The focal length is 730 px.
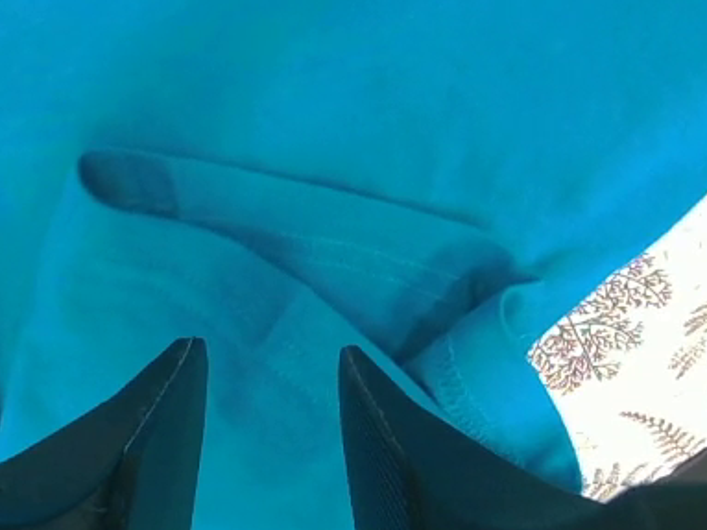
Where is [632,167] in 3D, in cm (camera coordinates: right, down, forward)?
(6.7, -2.4, 18.4)

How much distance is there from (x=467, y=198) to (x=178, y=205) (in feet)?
0.228

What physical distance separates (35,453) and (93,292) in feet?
0.294

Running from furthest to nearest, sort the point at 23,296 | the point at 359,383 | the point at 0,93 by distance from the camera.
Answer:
1. the point at 23,296
2. the point at 0,93
3. the point at 359,383

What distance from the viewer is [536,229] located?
18.8 cm

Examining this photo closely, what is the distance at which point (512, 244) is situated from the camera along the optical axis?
7.41 inches

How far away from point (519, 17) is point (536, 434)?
0.317 feet

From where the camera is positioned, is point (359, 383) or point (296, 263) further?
point (296, 263)

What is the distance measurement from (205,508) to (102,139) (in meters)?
0.104

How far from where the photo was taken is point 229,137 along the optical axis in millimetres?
159

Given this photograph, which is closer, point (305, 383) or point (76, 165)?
point (76, 165)

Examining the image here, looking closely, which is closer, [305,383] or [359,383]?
[359,383]

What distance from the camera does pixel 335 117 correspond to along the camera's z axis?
16.2 centimetres

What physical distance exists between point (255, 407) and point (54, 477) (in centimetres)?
11.4

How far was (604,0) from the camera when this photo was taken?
6.38 inches

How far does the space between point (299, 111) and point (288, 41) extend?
0.051 ft

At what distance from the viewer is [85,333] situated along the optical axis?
6.82 inches

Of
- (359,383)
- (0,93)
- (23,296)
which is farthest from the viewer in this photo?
(23,296)

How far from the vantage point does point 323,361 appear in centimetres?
18.4

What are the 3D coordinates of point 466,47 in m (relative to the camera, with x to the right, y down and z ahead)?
(0.024, -0.047, 0.161)

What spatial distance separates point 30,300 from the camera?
0.168m

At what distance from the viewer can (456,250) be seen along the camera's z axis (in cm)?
18.3

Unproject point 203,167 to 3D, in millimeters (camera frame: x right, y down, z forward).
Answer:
(-33, -22, 160)
